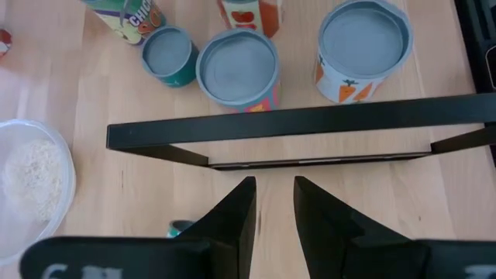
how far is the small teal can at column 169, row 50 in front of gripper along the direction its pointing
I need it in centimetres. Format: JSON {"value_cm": 21.6}
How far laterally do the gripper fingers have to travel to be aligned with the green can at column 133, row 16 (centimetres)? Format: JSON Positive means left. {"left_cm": 14.5}
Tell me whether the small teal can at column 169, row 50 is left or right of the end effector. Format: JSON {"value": "left"}
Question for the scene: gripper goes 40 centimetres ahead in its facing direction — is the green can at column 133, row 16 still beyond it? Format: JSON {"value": false}
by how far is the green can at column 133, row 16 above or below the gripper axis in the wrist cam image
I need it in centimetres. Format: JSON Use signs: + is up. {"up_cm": 9.3}
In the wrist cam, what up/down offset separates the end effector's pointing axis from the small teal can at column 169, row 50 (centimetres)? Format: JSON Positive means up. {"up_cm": 5.6}
